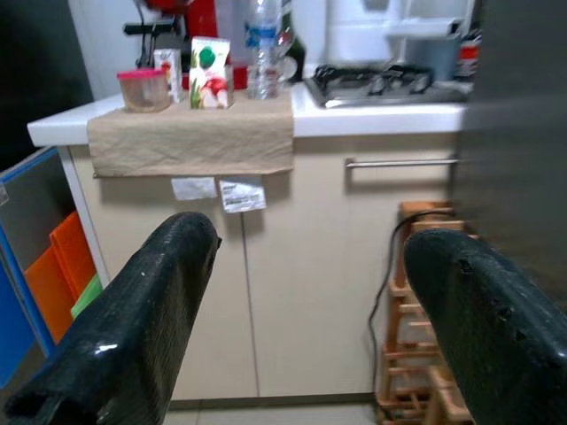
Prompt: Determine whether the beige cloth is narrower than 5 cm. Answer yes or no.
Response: No

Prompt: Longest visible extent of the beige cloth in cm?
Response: 31.6

